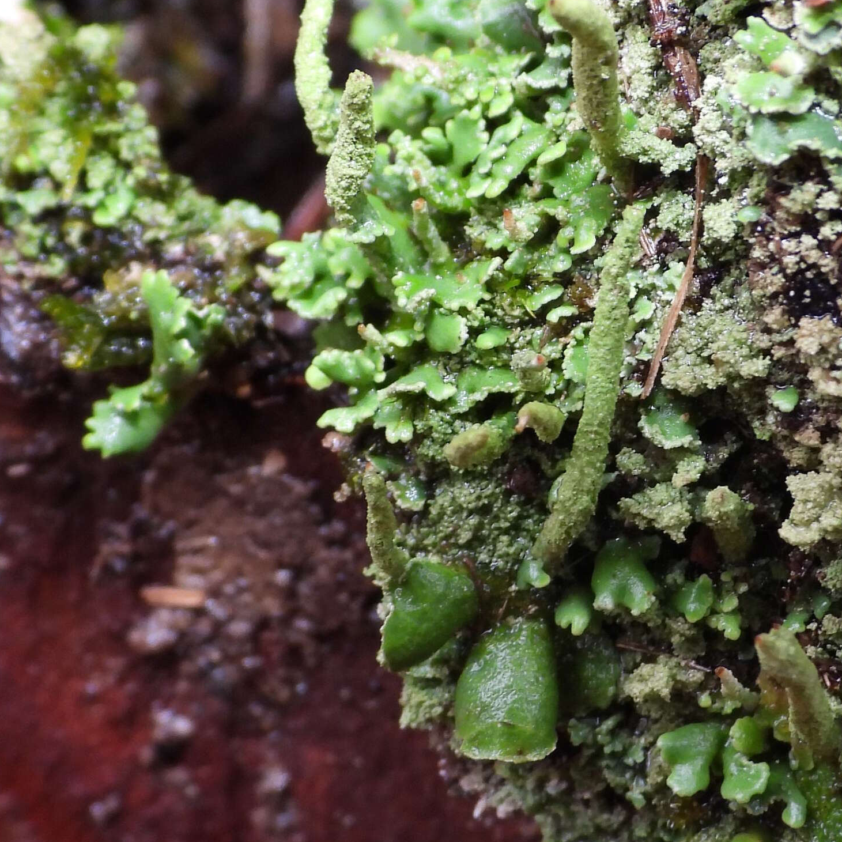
true distance the pale green crusty growth located at (596, 398) to the thin brown stem fragment located at (682, 281) ... 0.5 cm
the pale green crusty growth located at (596, 398) observed depth ... 5.2 cm
the thin brown stem fragment located at (682, 281) depth (from camera) ... 5.3 cm
estimated depth of point (258, 436) ... 6.5 cm
measured depth of point (756, 378) ... 5.3 cm
distance from camera to point (230, 535) ... 6.7 cm
point (106, 125) range from camera ... 6.5 cm
